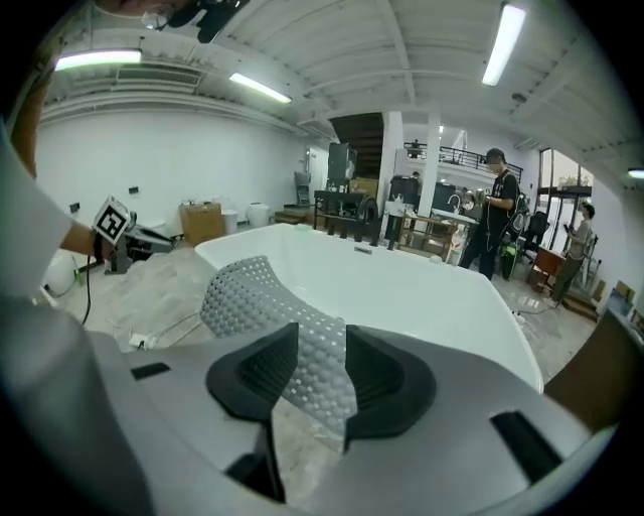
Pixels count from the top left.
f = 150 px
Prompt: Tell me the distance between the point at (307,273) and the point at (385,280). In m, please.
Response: 0.55 m

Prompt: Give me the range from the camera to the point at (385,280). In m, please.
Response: 0.84 m

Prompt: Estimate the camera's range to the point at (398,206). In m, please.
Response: 2.16 m

